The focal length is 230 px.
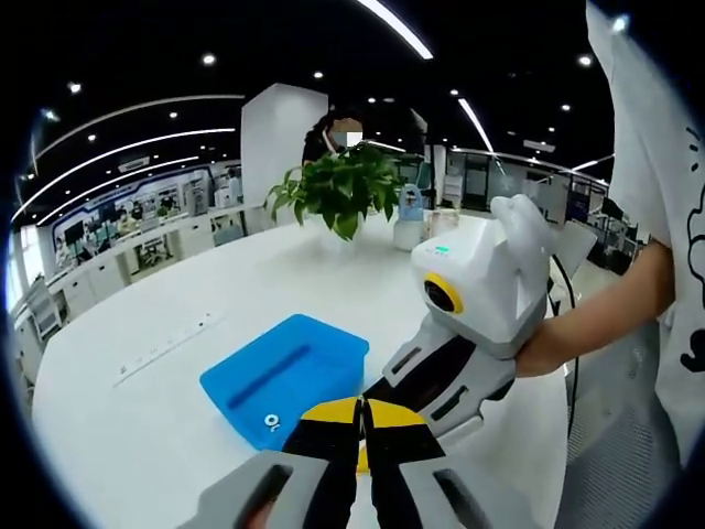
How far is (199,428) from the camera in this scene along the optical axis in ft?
0.597

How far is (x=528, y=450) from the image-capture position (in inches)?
6.00

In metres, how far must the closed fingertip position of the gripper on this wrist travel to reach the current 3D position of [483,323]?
0.069

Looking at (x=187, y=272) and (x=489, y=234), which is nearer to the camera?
(x=489, y=234)

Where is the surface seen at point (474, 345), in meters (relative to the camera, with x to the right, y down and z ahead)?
(0.071, 0.040, 0.134)

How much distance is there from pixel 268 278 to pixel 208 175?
4.860m

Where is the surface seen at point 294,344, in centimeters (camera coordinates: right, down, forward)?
(-9.9, 8.6, 31.0)

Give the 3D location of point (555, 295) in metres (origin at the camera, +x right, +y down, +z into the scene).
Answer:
(0.737, 0.048, 0.672)

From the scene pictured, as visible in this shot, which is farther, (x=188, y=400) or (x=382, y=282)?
(x=382, y=282)

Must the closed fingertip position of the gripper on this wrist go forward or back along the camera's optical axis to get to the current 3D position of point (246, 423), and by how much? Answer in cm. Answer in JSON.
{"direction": "forward", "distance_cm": 8.6}

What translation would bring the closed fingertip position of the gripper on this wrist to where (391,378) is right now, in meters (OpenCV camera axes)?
(0.016, 0.010, 0.042)

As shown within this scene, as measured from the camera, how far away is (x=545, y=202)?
13.164 ft

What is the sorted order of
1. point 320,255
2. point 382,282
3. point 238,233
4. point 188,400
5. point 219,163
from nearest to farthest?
point 188,400
point 382,282
point 320,255
point 238,233
point 219,163

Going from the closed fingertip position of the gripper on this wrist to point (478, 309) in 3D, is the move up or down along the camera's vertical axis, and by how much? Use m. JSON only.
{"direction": "up", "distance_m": 0.046}

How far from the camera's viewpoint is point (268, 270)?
0.593 meters

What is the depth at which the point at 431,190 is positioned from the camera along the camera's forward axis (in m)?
1.866

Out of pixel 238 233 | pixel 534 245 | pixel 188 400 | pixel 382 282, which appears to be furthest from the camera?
pixel 238 233

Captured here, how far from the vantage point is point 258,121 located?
2.355 metres

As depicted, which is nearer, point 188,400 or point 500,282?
point 500,282

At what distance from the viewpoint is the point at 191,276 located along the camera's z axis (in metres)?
0.579

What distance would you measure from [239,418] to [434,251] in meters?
0.265

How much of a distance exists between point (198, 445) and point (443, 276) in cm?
29.5

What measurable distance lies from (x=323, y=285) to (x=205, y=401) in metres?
0.345

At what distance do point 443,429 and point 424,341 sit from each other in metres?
0.067

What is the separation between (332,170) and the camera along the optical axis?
0.559 meters

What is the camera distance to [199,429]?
181mm

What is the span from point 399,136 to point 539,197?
11.735ft
